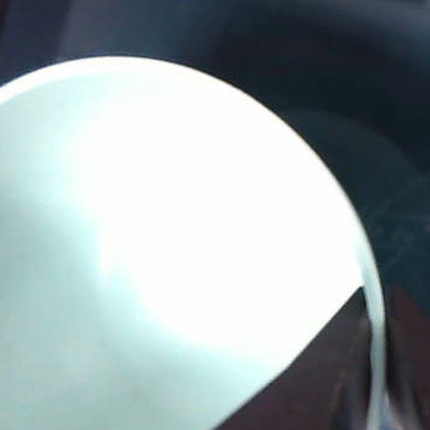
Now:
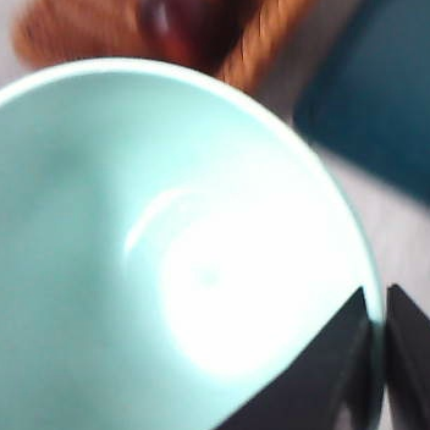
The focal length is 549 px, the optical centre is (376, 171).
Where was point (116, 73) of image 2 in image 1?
moved
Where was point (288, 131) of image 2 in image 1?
moved
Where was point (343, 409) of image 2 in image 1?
on the gripper
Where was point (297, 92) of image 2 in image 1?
out of view
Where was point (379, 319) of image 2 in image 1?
on the gripper
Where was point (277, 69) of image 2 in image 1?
out of view
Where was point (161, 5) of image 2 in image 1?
out of view
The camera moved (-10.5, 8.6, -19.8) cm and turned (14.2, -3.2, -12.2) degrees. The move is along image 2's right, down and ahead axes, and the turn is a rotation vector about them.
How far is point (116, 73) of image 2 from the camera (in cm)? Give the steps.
In image 1: it moved, so can't triangulate
Depth by eye: about 12.4 cm
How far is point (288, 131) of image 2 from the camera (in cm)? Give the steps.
In image 1: it moved, so can't triangulate
Depth by eye: about 11.5 cm
